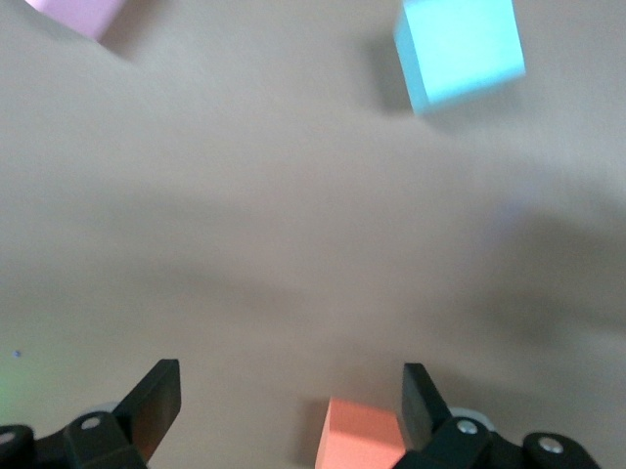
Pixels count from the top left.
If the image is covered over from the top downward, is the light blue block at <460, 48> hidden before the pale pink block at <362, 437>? Yes.
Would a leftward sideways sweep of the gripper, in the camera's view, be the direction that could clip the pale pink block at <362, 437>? No.
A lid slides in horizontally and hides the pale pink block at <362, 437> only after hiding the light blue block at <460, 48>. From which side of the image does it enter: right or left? Right.
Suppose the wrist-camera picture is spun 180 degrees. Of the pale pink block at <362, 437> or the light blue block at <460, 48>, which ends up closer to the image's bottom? The light blue block.
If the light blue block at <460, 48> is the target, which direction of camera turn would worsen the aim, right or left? Left.
